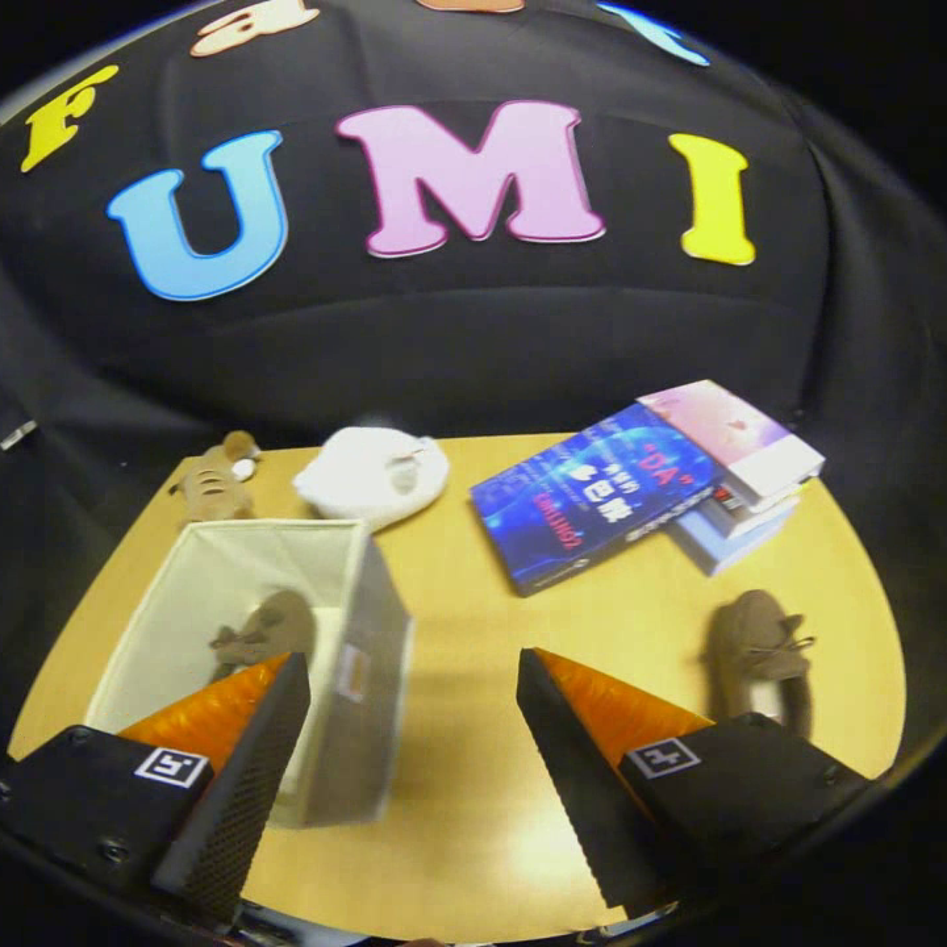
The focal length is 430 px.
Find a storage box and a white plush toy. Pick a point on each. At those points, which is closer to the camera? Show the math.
Storage box: at (236, 560), depth ~ 41.2 cm
White plush toy: at (376, 475), depth ~ 49.6 cm
Compare the depths: 41.2 < 49.6
Answer: storage box
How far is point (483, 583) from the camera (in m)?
0.479
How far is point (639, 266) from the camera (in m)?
0.544
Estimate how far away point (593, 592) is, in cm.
43.6
